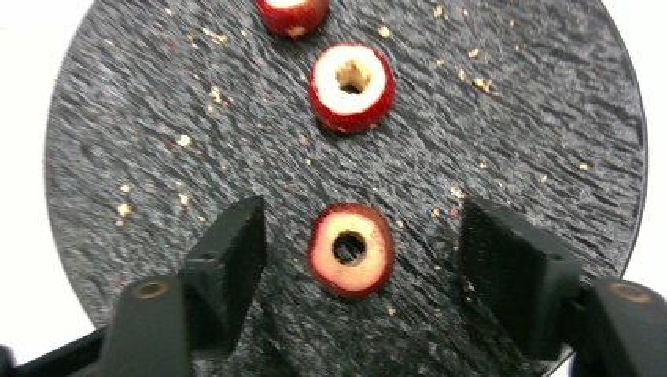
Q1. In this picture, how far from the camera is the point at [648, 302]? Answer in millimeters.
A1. That's 57 mm.

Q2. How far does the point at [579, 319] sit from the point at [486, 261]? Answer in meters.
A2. About 0.025 m, straight-line.

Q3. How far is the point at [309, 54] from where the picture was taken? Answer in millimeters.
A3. About 137 mm from the camera.

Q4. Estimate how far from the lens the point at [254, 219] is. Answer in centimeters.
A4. It's 8.9 cm away.

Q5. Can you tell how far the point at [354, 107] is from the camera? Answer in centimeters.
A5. Maybe 11.4 cm.

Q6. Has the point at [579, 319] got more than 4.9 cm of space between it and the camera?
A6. Yes

